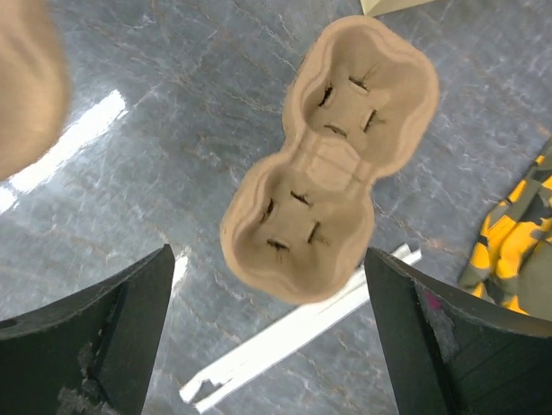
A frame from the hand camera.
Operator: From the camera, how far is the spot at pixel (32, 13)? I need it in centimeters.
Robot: I'd estimate 12.3 cm.
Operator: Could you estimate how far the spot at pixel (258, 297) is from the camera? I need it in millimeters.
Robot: The camera is 348 mm from the spot at pixel (258, 297).
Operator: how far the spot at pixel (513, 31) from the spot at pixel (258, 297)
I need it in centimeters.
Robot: I get 37.3 cm.
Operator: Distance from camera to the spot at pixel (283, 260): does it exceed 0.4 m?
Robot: Nope.
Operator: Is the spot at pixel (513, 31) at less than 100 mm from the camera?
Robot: Nope.
